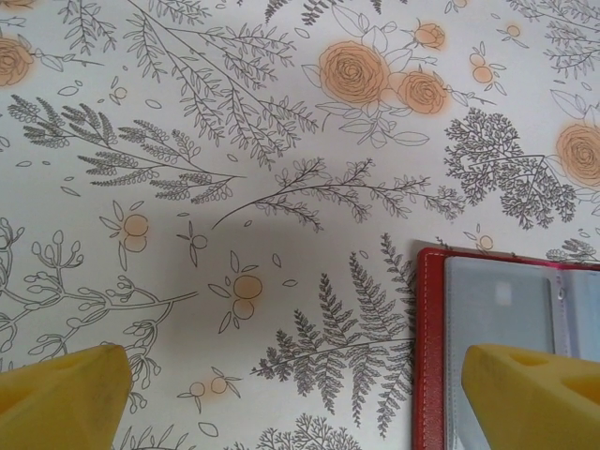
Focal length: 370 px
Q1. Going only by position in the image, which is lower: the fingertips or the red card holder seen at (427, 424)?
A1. The red card holder seen at (427, 424)

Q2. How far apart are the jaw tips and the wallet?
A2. Approx. 4.5 inches

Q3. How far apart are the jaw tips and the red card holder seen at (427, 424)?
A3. Approx. 4.1 inches

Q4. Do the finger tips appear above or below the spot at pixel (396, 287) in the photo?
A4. Below

